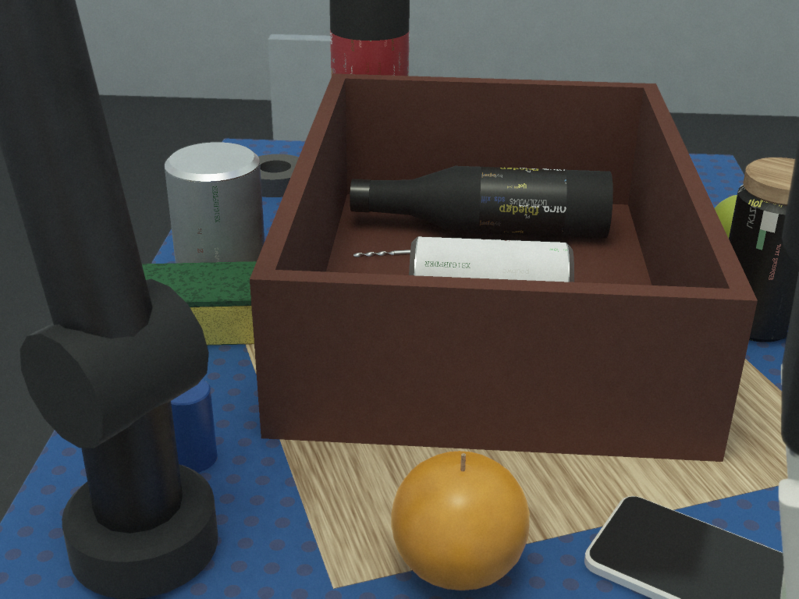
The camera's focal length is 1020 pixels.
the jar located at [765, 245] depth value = 74.0 centimetres
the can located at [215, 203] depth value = 78.4 centimetres
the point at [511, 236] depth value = 92.8 centimetres
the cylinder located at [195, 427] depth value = 62.6 centimetres
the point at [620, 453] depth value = 66.0 centimetres
